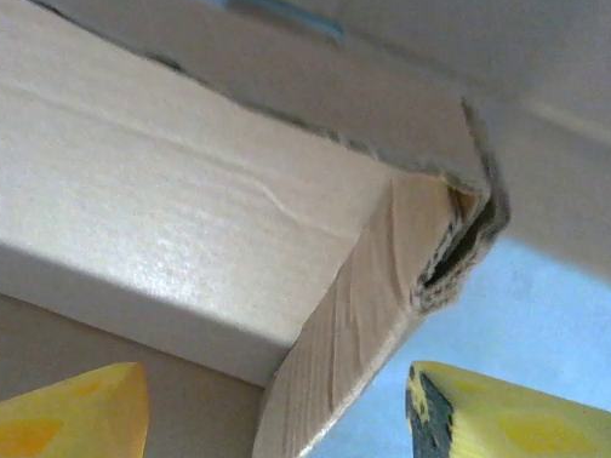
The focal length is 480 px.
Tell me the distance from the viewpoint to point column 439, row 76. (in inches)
The camera is 7.2 in from point column 439, row 76.
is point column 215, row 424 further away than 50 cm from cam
no
